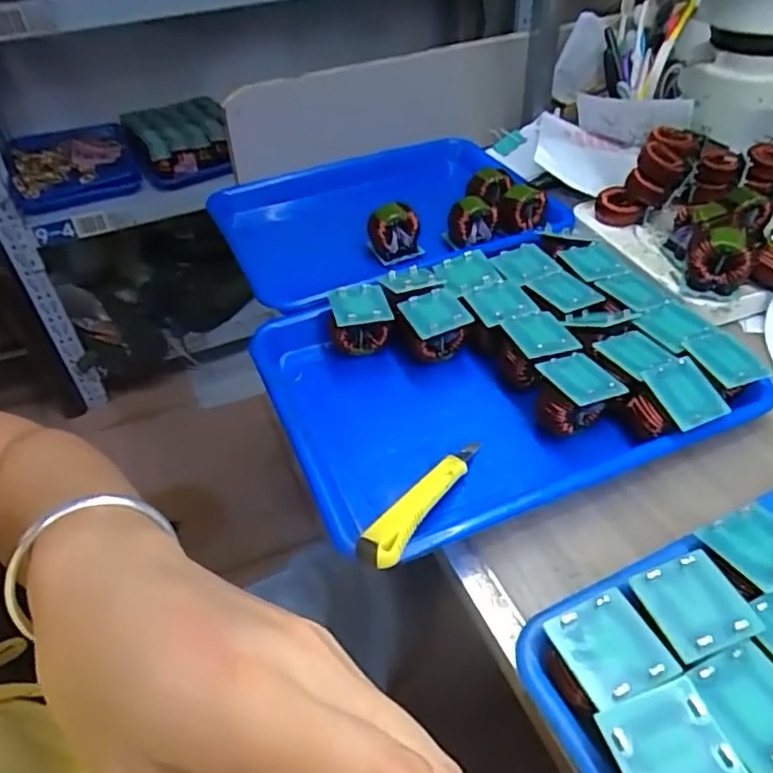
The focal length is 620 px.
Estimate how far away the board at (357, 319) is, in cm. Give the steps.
Opposite edges: (361, 283), (361, 356)
Actual size across the line of sight ≈ 5.9 cm
Apparent size = 356 - 283 = 73 px
Depth = focal length × actual size / apparent size = 620 × 5.9 / 73 = 50.1 cm
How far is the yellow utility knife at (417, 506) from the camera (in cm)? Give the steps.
Opposite edges: (471, 444), (377, 569)
Actual size across the line of sight ≈ 9.8 cm
Apparent size = √((471 - 377)² + (569 - 444)²) = 156 px
Depth = focal length × actual size / apparent size = 620 × 9.8 / 156 = 38.9 cm
